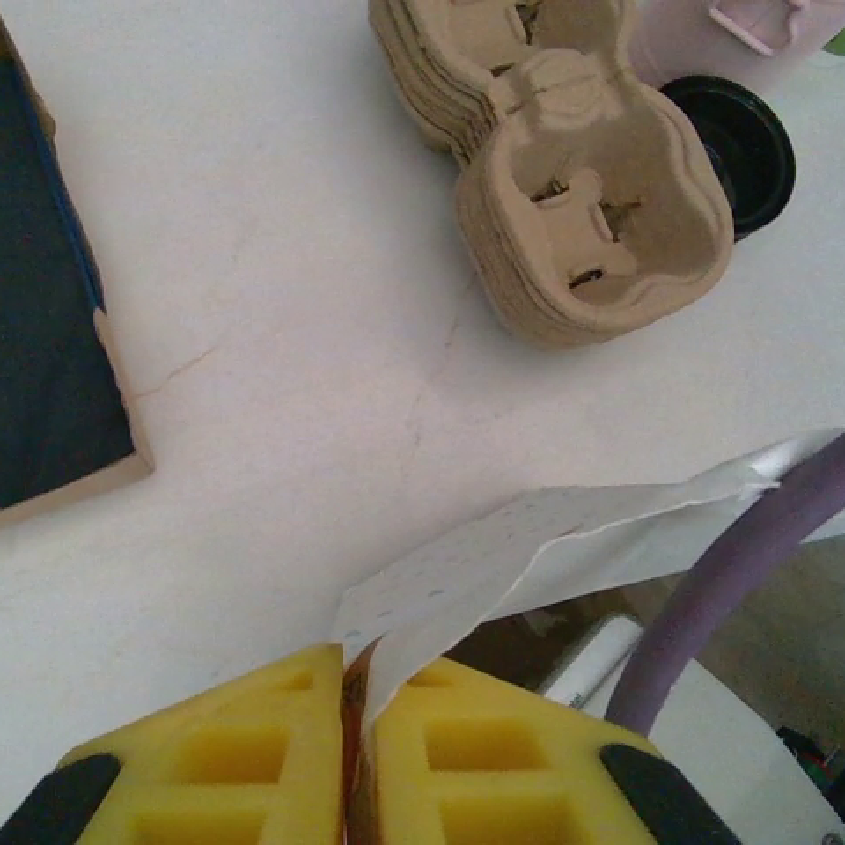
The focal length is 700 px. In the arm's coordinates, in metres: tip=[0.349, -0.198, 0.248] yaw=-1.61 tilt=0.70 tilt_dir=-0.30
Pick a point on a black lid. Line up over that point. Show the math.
Black lid: pixel (743, 150)
Where the gripper would land: (255, 610)
Gap right in the picture ≈ 0.259 m
Gap up in the picture ≈ 0.238 m
Picture right, in the arm's axes = (cos(yaw), sin(yaw)) = (cos(-1.61), sin(-1.61)) = (-0.039, -0.999)
Picture up, in the arm's axes = (-sin(yaw), cos(yaw)) = (0.999, -0.039)
Move = gap right * picture right + gap up * picture up = 0.259 * (-0.039, -0.999) + 0.238 * (0.999, -0.039) = (0.228, -0.268) m
Target = tip + move = (0.349, -0.198) + (0.228, -0.268) = (0.577, -0.466) m
Length of the move = sqrt(0.228^2 + (-0.268)^2) = 0.352 m
Lined up already (within 0.02 m)? 0.352 >= 0.02, so no
